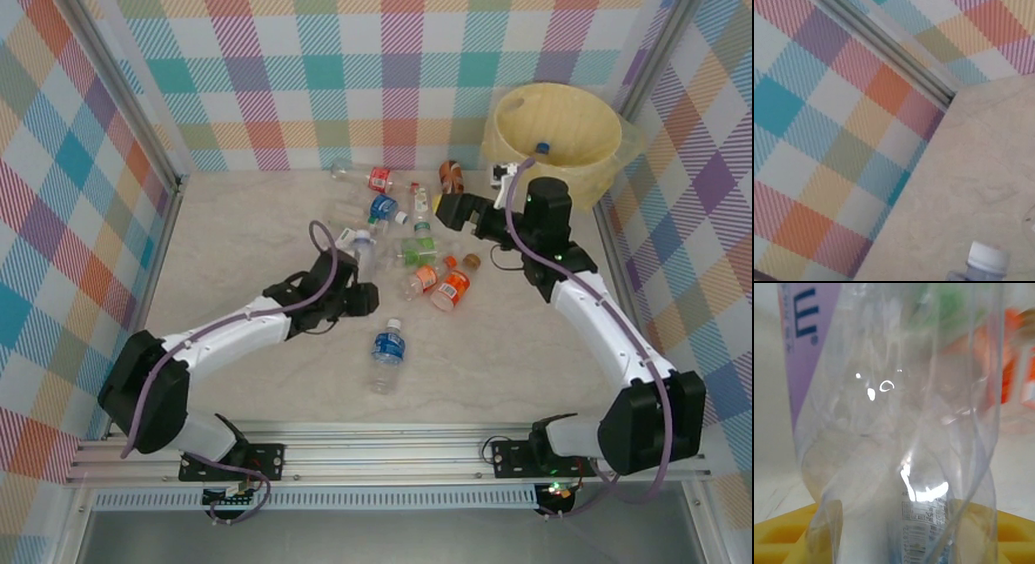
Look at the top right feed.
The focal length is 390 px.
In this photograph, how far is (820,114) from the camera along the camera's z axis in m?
0.822

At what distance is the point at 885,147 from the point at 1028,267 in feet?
1.599

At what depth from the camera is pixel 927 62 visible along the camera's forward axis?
87.1 cm

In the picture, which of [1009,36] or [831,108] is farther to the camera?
[831,108]

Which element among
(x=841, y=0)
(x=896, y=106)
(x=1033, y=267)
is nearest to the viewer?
(x=1033, y=267)

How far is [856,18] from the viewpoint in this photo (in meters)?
0.835

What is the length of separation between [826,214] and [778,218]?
91mm

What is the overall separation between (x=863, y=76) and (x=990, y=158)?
0.358 meters

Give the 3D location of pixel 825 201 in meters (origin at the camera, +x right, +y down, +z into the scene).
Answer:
(-0.137, 0.125, 0.821)

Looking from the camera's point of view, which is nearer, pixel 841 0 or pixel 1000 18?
pixel 1000 18

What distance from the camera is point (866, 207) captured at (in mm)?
861

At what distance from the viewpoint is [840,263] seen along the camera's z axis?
0.832 m

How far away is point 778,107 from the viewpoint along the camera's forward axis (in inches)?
30.92

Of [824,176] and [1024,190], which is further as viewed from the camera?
[824,176]

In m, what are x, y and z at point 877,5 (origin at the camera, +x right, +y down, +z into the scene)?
(-0.031, -0.262, 0.785)

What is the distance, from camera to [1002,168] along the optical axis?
60.3cm

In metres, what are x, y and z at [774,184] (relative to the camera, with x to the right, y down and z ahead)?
(-0.222, 0.084, 0.779)

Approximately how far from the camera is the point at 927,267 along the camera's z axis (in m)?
0.615

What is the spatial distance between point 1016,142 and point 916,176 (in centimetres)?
25.8

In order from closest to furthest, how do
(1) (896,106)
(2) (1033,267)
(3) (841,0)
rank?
(2) (1033,267) → (3) (841,0) → (1) (896,106)

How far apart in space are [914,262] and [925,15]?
440mm

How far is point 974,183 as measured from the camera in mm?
641

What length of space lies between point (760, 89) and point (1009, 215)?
1.678 ft
